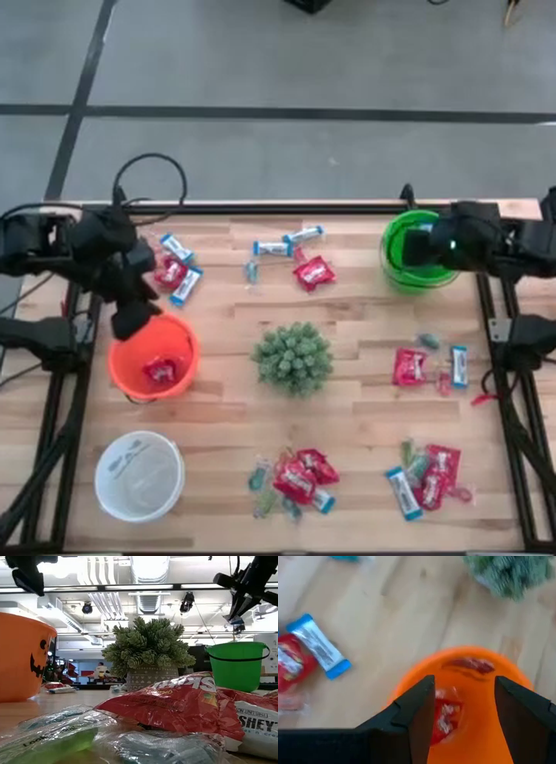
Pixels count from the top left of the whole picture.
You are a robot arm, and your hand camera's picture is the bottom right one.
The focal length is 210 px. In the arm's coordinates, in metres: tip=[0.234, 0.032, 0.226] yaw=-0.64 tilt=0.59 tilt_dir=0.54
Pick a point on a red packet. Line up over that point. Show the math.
Red packet: pixel (446, 716)
Where the gripper would land: (416, 688)
Gap right in the picture ≈ 0.042 m
Gap up in the picture ≈ -0.042 m
Picture right, in the arm's axes = (cos(yaw), sin(yaw)) = (cos(-0.64), sin(-0.64)) = (0.802, -0.597)
Picture up, in the arm's axes = (-sin(yaw), cos(yaw)) = (0.597, 0.802)
Move = gap right × picture right + gap up × picture up = 0.042 × (0.802, -0.597) + (-0.042) × (0.597, 0.802) = (0.009, -0.059) m
Target = tip + move = (0.234, 0.032) + (0.009, -0.059) = (0.243, -0.027) m
Distance to move = √(0.009² + (-0.059)²) = 0.060 m
Lined up before the move (within 0.02 m)? 0.060 ≥ 0.02, so no
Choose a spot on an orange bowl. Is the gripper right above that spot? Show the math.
Orange bowl: pixel (490, 723)
Where the gripper would land: (416, 688)
Gap right in the picture ≈ 0.096 m
Gap up in the picture ≈ -0.049 m
Picture right, in the arm's axes = (cos(yaw), sin(yaw)) = (cos(-0.64), sin(-0.64)) = (0.802, -0.597)
Picture up, in the arm's axes = (-sin(yaw), cos(yaw)) = (0.597, 0.802)
Move = gap right × picture right + gap up × picture up = 0.096 × (0.802, -0.597) + (-0.049) × (0.597, 0.802) = (0.048, -0.097) m
Target = tip + move = (0.234, 0.032) + (0.048, -0.097) = (0.282, -0.065) m
Distance to move = √(0.048² + (-0.097)²) = 0.108 m
Lined up (within 0.02 m)? 0.108 ≥ 0.02, so no
